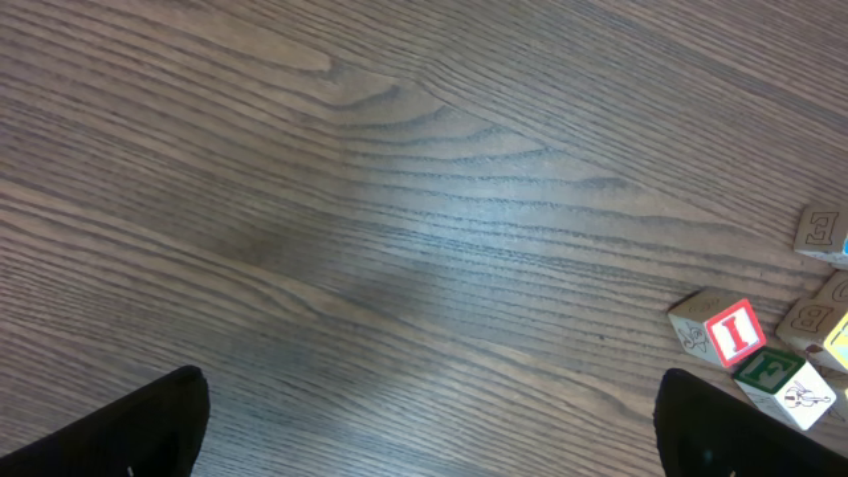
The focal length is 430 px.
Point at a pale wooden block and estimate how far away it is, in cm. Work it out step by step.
Location: (713, 318)
Edge pixels: (682, 345), (753, 310)
Span in the image = √((753 − 682)² + (345 − 310)²) = 79 px
Physical span ≈ 4.3 cm
Distance = focal length × physical span / span in the image = 430 × 4.3 / 79 = 23.4 cm
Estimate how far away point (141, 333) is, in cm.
22.8
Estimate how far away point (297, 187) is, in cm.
23.6
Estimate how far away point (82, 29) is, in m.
0.221
